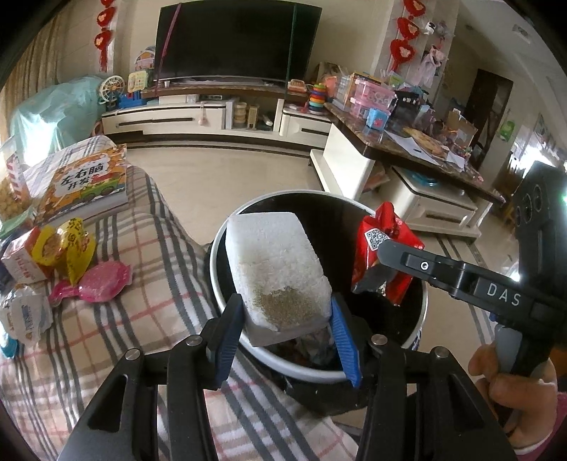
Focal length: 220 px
Q: Say whether the white foam block at pixel (x=276, y=269) is located less than 2 in from the camera that shot this. Reply YES or NO.
A: NO
Q: What distance is the pink wrapper at pixel (x=102, y=283) from the camera at? A rough figure will do.
A: 5 in
Q: For this image, is pixel (x=179, y=117) less than 90 in away from the camera? Reply YES or NO.
A: YES
Q: How far from the camera would you say the round black trash bin at pixel (x=251, y=351) is? A rough figure will do.
A: 5 in
Q: Depth estimate for the low table at pixel (x=404, y=155), please. A rough figure will do.
A: 28 in
Q: How much distance separates the camera from pixel (x=285, y=102)? A rough figure will do.
A: 52 in
